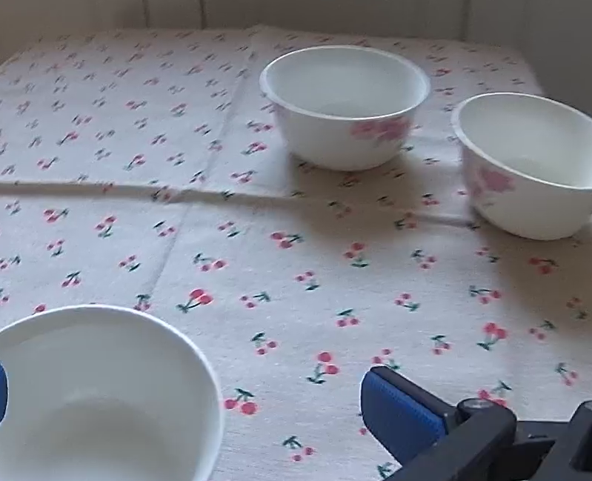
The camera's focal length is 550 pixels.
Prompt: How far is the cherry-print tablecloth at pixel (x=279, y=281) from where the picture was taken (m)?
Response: 0.296 m

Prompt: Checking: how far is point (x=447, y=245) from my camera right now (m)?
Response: 0.316 m

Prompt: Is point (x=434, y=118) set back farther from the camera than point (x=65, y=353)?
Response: yes

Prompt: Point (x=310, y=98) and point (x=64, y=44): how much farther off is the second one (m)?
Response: 0.157 m

